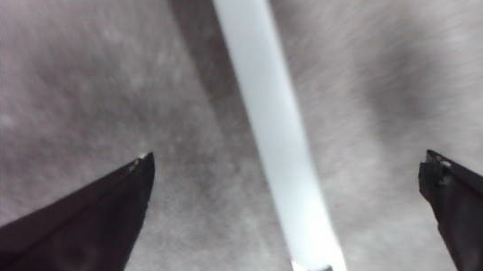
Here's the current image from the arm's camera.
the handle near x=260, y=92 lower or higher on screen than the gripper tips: higher
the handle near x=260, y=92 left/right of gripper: left
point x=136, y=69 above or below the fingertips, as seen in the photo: above
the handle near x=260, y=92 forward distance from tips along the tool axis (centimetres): 4
